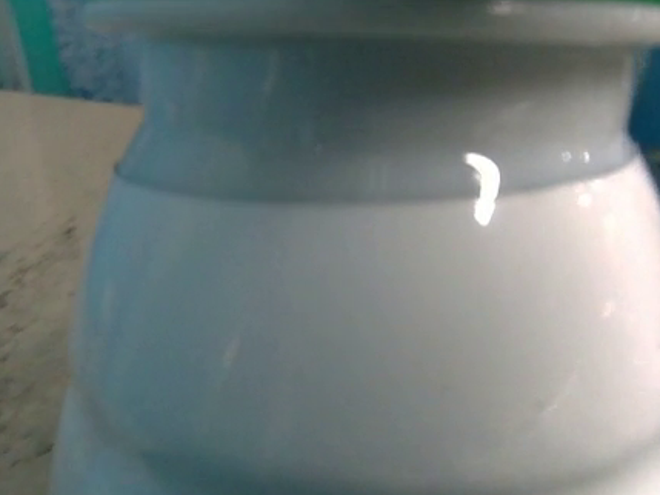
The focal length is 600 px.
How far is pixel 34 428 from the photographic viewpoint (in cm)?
29.7

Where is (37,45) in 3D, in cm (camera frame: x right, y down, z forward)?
(-34.8, -24.1, 71.5)

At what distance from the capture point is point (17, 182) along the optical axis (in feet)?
1.65

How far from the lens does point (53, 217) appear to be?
1.507 ft

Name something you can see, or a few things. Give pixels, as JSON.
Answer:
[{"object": "white bottle", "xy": [390, 362]}]

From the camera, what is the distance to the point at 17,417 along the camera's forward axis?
0.30 metres

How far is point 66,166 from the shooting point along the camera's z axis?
1.732 feet

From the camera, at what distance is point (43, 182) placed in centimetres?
50.5

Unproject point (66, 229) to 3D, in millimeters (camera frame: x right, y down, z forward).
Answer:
(-194, -13, 446)

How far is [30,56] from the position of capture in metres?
0.72

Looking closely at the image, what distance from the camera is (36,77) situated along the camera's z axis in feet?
2.43
